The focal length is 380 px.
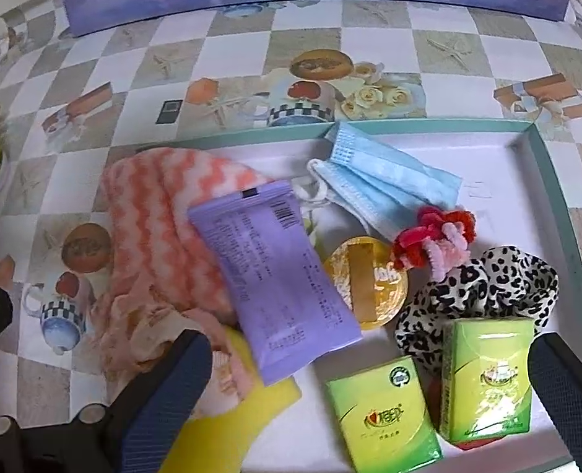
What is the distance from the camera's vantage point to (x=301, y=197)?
0.723 ft

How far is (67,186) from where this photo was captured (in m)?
0.296

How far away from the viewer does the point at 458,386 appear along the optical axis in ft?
0.527

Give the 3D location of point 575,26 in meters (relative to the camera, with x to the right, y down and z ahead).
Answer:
(0.312, -0.244, 0.293)

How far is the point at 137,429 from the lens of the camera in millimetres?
72

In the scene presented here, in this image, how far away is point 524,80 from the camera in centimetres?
27.0

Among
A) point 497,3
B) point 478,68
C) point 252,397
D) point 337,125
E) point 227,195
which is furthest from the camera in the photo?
point 497,3

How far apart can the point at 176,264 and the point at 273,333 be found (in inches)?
2.63

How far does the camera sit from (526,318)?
0.165 m

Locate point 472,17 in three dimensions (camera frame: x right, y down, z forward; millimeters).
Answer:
(173, -223, 306)

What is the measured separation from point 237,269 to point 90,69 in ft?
1.049

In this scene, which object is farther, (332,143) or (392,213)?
(332,143)

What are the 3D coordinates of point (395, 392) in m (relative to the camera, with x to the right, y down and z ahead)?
(0.051, 0.082, 0.181)

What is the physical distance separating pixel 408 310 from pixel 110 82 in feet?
1.135

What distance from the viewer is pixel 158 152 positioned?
213 mm

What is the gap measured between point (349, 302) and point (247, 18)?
297 millimetres

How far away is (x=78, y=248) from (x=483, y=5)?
447 mm

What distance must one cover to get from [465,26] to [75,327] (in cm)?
43.1

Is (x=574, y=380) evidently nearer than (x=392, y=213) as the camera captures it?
Yes

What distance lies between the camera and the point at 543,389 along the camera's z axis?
0.269 ft

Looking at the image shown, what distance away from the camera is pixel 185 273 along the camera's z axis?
20.5 cm

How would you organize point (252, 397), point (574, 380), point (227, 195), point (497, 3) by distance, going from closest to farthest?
point (574, 380)
point (252, 397)
point (227, 195)
point (497, 3)

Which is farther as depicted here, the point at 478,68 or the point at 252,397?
the point at 478,68
